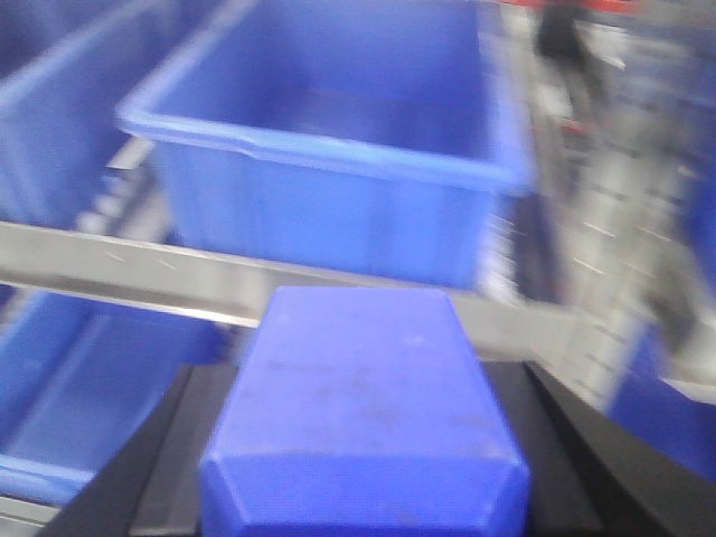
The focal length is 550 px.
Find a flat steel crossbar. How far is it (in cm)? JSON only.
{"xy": [112, 263], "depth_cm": 58.8}
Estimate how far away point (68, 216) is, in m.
0.646
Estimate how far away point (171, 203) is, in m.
0.537
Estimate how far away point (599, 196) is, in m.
0.520
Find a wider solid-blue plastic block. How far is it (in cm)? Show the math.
Pixel: (359, 393)
Endpoints: (222, 411), (501, 411)
Apparent size = 501 - 222 = 279 px
Real size ≈ 4.0 cm
Distance = focal length × real size / apparent size = 550 × 4.0 / 279 = 7.9 cm
